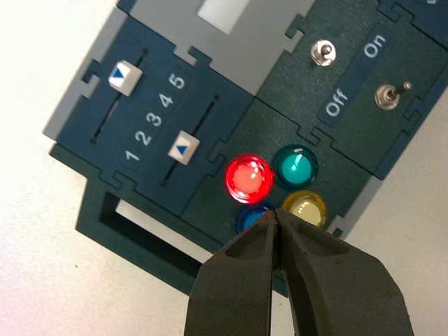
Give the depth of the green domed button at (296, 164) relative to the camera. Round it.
Around 20 centimeters
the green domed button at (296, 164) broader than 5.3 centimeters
No
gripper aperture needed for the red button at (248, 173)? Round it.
Around 3 centimeters
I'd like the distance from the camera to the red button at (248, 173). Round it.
Around 21 centimeters
